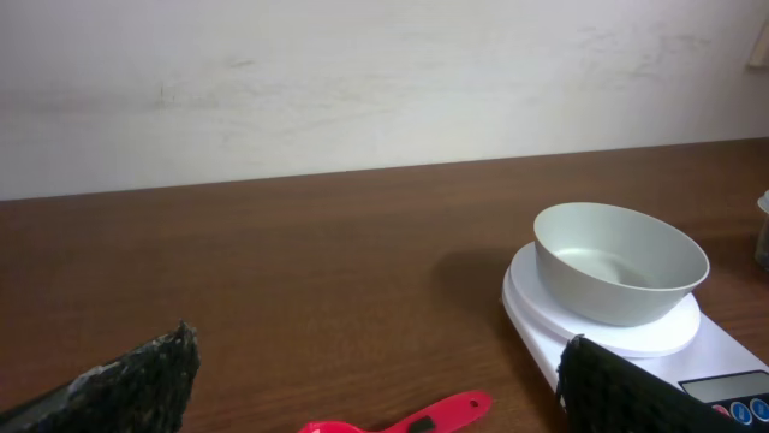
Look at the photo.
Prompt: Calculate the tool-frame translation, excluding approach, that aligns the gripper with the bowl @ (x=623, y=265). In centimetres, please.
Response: right 20.8 cm; down 11.5 cm

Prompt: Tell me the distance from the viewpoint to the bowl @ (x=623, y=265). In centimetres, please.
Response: 33.9 cm

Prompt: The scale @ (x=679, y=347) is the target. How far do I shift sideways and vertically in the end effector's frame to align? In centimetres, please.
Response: right 21.3 cm; down 13.5 cm

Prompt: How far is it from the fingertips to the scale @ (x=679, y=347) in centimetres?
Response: 28.9 cm

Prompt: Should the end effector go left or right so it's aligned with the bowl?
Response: right

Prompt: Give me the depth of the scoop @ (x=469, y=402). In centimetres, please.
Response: 26.9 cm

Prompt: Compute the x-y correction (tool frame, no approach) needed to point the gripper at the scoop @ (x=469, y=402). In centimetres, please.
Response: right 5.9 cm; down 16.1 cm

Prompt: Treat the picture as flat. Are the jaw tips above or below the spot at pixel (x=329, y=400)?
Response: above

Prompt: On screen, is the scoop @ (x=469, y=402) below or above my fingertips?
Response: below

